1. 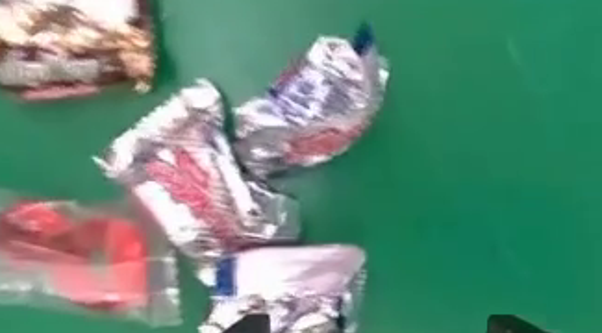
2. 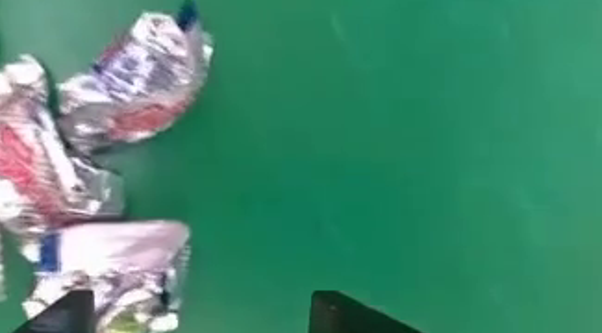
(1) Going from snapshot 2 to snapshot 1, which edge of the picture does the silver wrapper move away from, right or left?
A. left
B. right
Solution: A
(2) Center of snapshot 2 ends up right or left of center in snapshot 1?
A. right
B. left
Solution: A
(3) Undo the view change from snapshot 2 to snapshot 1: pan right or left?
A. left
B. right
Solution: B
